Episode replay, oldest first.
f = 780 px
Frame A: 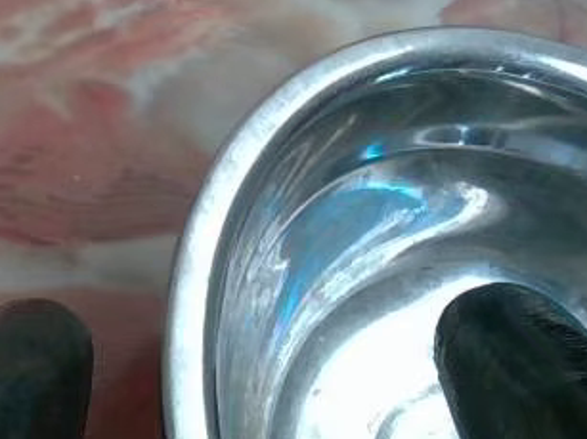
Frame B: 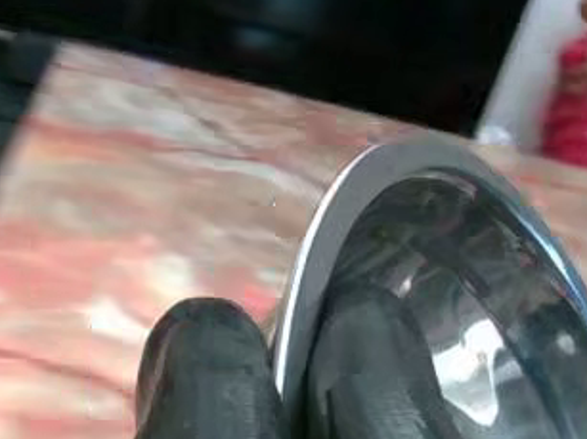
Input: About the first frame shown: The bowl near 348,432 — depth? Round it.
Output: 14 centimetres
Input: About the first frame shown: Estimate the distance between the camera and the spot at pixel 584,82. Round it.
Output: 15 centimetres
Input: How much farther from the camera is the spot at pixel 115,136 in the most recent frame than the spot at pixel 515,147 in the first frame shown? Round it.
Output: 48 centimetres
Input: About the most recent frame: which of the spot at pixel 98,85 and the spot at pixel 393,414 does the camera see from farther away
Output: The spot at pixel 98,85
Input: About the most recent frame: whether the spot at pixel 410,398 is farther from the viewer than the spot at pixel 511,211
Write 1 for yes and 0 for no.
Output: 0
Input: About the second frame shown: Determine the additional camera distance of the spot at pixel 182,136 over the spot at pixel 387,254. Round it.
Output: 54 centimetres
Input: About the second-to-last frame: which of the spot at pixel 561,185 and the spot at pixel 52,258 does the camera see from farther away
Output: The spot at pixel 561,185
